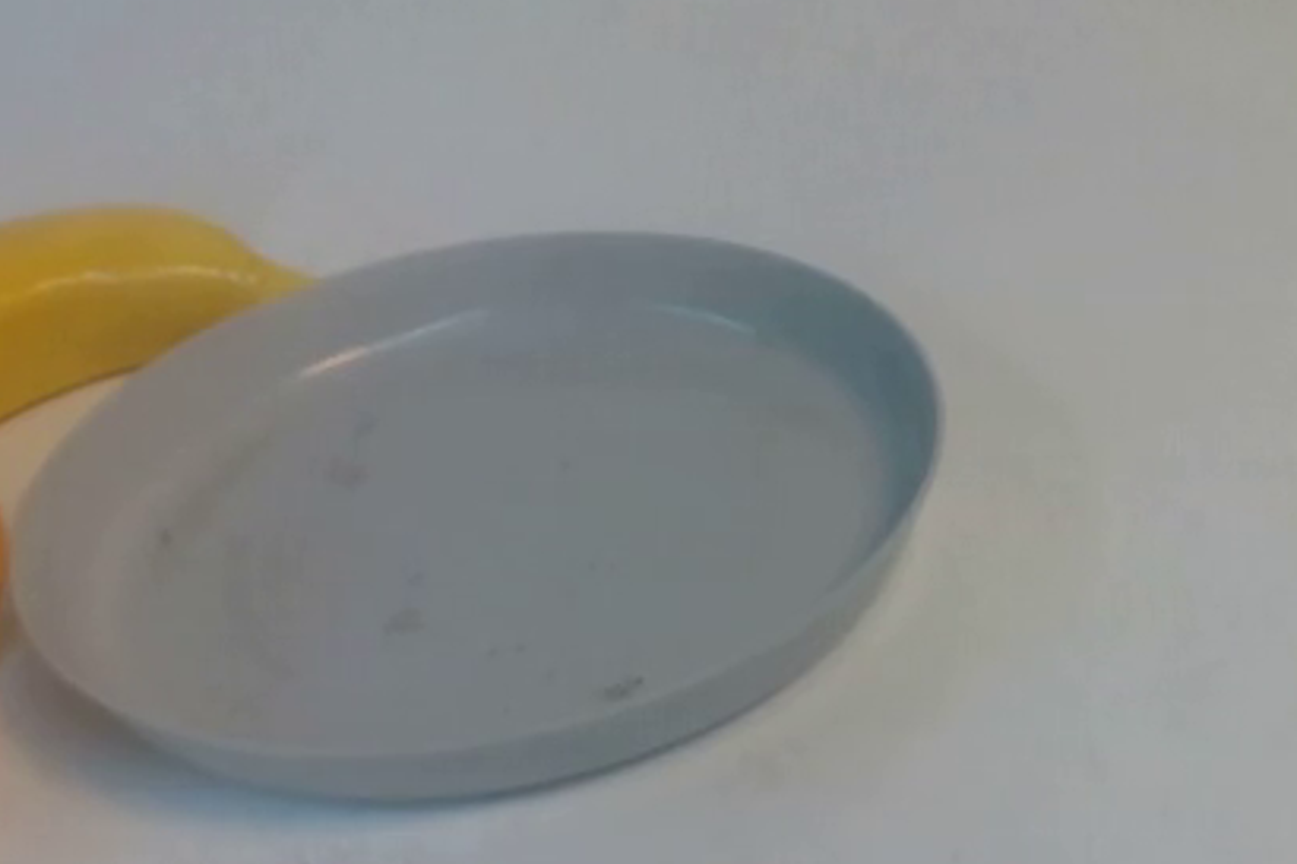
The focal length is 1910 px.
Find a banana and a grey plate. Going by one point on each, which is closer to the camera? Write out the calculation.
Banana: pixel (80, 302), depth: about 46.7 cm
Grey plate: pixel (495, 507), depth: about 42.3 cm
Compare the depths: 42.3 < 46.7
Answer: grey plate
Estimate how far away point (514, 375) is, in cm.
46.8
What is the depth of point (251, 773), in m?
0.348
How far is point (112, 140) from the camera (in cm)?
60.3
